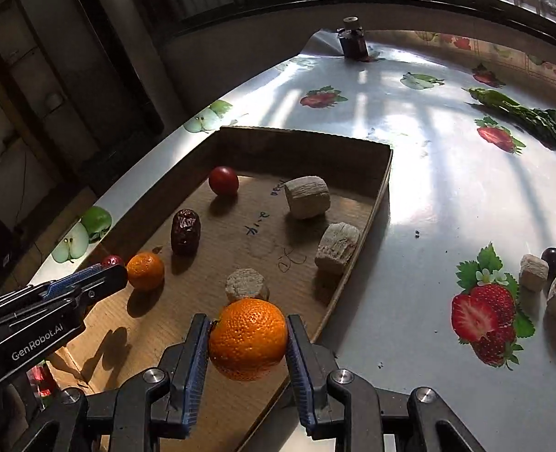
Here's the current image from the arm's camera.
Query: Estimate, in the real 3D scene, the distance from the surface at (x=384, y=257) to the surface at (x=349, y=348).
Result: 7.3 centimetres.
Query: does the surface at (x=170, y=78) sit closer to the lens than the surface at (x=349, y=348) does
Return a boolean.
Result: False
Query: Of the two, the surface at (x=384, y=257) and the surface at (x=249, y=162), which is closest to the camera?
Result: The surface at (x=384, y=257).
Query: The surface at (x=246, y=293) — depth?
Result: 17.9 centimetres.
